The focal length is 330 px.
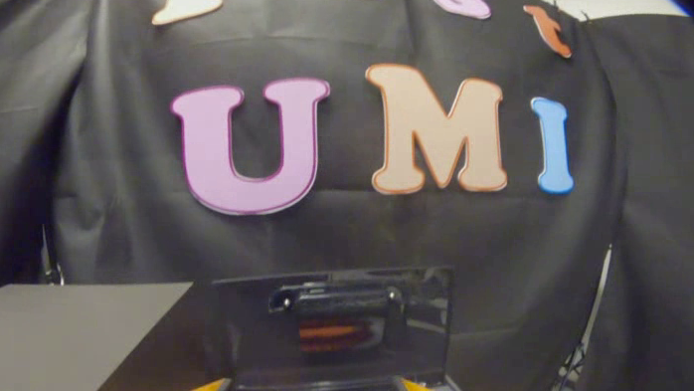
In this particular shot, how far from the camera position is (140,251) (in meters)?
0.58

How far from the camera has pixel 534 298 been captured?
27.83 inches

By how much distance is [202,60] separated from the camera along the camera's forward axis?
0.58 metres

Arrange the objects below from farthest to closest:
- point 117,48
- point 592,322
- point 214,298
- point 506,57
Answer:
point 592,322
point 506,57
point 117,48
point 214,298

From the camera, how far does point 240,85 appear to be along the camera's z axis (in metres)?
0.58

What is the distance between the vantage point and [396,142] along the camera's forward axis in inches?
24.01

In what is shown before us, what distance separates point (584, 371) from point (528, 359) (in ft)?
1.49

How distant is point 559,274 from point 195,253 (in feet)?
2.94

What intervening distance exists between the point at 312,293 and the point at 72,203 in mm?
563

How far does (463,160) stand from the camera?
25.63 inches

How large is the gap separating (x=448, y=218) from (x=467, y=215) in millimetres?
48

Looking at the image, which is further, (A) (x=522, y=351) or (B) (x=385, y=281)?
(A) (x=522, y=351)

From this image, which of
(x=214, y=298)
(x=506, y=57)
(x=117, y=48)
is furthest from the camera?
(x=506, y=57)

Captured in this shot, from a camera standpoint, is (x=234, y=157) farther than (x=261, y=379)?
Yes

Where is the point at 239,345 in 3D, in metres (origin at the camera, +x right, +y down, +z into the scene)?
(-0.151, 0.235, 0.389)

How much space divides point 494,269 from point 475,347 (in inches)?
9.20

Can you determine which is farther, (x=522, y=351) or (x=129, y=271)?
(x=522, y=351)

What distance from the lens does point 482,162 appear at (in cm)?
66.3

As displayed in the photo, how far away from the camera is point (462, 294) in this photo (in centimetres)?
67.3

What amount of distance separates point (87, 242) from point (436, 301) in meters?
0.69

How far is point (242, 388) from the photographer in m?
0.39

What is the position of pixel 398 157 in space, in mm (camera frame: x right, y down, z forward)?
(97, -84, 612)

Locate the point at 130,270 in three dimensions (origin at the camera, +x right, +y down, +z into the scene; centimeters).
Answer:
(-46.2, 16.0, 56.9)
